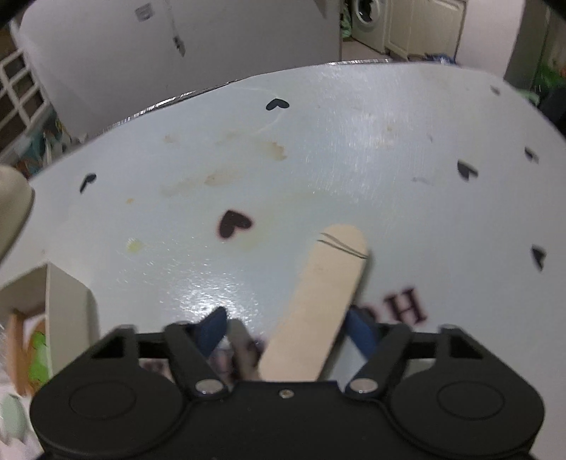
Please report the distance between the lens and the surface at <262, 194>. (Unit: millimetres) 211 millimetres
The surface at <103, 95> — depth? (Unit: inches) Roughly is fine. 26 inches
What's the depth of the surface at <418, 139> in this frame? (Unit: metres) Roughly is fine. 0.23 metres
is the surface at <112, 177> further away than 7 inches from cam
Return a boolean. True
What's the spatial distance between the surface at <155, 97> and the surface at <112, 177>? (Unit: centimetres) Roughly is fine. 75 centimetres
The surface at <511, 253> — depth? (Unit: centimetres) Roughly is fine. 17 centimetres
